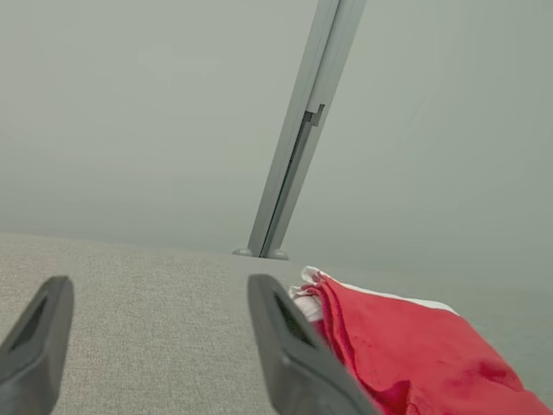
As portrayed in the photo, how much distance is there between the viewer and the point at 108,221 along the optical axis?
705 millimetres

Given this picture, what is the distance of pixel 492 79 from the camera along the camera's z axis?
823 millimetres

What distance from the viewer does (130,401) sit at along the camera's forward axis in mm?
234

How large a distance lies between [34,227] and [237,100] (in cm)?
38.6

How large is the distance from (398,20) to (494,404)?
61.5 cm

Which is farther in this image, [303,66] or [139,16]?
[303,66]

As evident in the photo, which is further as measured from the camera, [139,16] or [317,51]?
[317,51]

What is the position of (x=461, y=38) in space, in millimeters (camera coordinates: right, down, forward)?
(277, -257, 781)

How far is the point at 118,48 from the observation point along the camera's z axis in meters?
0.617

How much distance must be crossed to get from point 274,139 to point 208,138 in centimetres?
10.8

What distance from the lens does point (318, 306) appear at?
1.040 ft

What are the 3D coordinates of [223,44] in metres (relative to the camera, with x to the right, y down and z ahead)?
(-0.078, -0.235, 0.664)

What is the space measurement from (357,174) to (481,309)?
1.171ft

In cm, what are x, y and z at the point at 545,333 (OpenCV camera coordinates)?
(27.1, 13.1, 50.4)

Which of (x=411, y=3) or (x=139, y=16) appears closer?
(x=139, y=16)

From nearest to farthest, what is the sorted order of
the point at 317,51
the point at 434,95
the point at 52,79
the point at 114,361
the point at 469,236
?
the point at 114,361 → the point at 52,79 → the point at 317,51 → the point at 434,95 → the point at 469,236

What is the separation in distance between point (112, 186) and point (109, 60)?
0.190m

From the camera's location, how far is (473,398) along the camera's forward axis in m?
0.267

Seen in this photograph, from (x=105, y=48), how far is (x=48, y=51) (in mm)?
79

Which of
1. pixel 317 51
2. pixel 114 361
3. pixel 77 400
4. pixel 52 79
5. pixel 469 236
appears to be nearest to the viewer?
pixel 77 400

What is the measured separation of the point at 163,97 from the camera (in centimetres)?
66.4

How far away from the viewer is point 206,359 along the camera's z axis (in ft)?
0.942

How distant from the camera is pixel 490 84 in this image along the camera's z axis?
2.709ft
